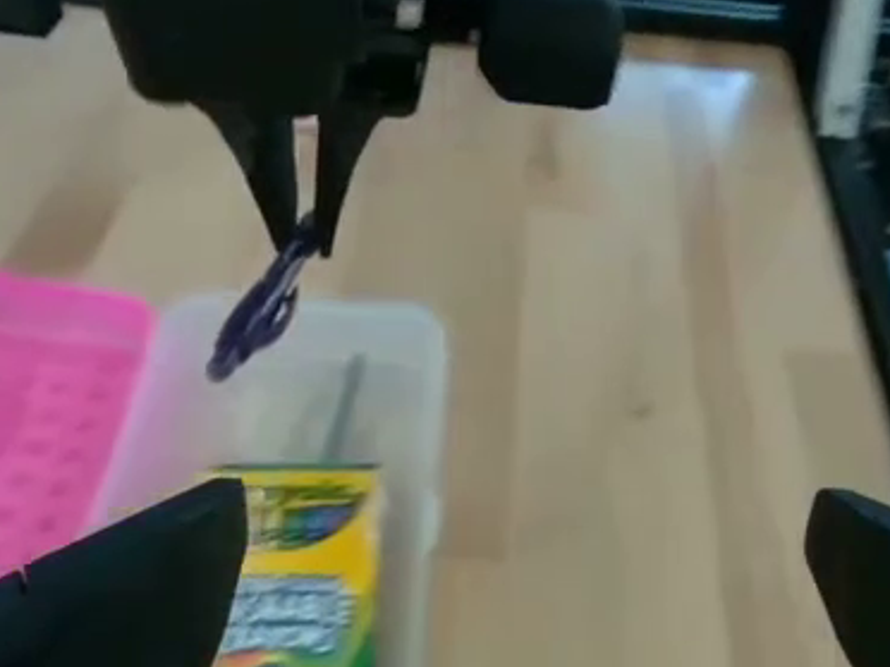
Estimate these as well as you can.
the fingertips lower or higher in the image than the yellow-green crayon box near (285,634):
higher
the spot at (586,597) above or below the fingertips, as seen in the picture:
below
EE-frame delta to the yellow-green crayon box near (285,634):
7.1 cm left / 11.7 cm down / 12.9 cm forward
